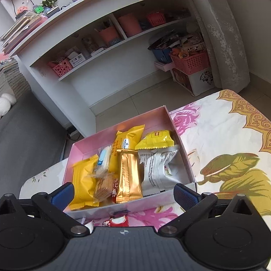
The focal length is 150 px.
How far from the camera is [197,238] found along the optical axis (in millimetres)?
46

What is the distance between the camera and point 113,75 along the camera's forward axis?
3.611 feet

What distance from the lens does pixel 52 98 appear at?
2.266 ft

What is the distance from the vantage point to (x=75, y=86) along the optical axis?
1065 mm

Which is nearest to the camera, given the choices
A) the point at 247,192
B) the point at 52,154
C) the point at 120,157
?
the point at 247,192

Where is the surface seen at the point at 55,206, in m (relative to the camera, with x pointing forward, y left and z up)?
(0.067, 0.042, -0.037)

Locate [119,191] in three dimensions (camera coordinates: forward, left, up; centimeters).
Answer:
(22.2, 2.3, -8.4)

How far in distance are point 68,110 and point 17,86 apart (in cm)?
43.6

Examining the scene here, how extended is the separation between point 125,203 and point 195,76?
2.730ft

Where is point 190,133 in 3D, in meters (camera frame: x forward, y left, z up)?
(0.308, -0.113, 0.007)

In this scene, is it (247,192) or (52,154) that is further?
(52,154)

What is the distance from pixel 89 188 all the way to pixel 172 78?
1109mm

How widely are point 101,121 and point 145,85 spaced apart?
447 mm

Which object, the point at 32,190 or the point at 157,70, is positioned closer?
the point at 32,190

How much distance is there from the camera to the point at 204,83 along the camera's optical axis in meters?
0.849

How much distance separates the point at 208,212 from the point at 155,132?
21.3cm

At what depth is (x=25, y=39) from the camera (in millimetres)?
421

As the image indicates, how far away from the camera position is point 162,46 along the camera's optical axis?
2.850 ft

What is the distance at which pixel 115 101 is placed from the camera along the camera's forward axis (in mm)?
1229

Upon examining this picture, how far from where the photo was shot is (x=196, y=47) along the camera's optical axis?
669mm

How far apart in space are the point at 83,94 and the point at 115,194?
3.424ft

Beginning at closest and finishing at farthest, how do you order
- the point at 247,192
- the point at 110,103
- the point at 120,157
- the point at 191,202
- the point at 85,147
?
the point at 191,202, the point at 247,192, the point at 120,157, the point at 85,147, the point at 110,103

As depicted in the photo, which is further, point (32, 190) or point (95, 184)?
point (32, 190)
